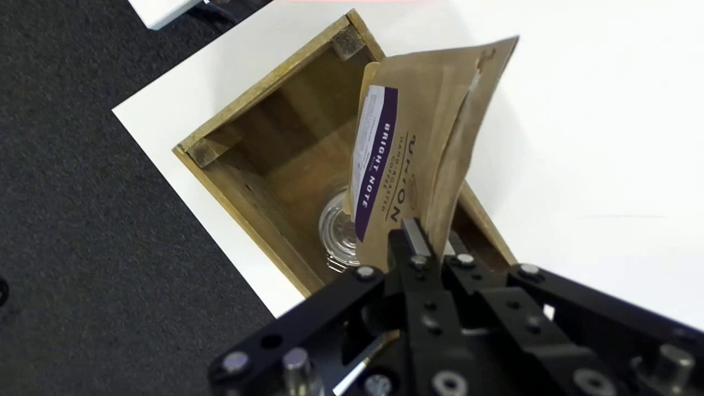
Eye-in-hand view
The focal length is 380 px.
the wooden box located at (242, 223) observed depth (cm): 39.7
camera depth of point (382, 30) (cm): 47.1
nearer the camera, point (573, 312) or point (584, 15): point (573, 312)
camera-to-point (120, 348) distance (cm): 155.7
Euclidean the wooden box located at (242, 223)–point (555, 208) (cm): 44.8
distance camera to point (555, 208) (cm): 55.6
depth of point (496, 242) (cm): 41.9
